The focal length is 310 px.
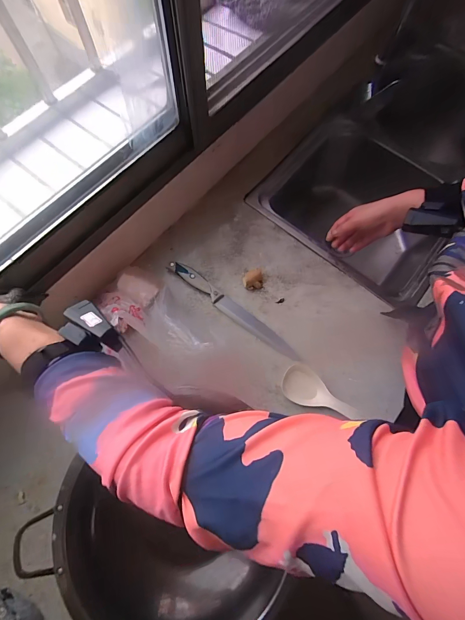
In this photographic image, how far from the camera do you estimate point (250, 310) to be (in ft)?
2.029

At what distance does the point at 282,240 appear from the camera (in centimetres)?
67.2

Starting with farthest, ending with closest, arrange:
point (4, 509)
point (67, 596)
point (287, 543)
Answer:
point (4, 509) → point (67, 596) → point (287, 543)

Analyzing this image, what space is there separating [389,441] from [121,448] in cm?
18.2

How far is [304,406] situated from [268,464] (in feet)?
1.292

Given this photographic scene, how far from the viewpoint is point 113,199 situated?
49.3 cm

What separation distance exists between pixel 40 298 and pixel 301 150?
25.71 inches

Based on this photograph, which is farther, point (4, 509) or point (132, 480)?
point (4, 509)

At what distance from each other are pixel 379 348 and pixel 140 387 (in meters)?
0.487

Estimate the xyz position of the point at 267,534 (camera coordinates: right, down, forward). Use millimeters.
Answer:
(20, 126, 175)

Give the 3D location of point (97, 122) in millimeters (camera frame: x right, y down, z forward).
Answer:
(-263, -367, 608)

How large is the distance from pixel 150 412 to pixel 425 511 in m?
0.197

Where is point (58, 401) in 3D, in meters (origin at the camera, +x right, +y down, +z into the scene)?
(-0.152, 0.080, 0.271)

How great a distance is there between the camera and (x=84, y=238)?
1.631 ft

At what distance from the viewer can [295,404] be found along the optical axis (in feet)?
1.825

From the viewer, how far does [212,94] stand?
615 millimetres

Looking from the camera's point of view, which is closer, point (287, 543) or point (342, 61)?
point (287, 543)

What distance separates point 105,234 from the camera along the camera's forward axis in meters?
0.530

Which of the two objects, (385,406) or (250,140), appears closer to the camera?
(385,406)

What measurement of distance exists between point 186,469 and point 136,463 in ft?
0.128

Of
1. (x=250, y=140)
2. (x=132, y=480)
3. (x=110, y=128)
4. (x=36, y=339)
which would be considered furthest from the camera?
(x=250, y=140)

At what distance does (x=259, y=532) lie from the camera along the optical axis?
177mm

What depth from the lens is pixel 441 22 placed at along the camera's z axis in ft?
2.724
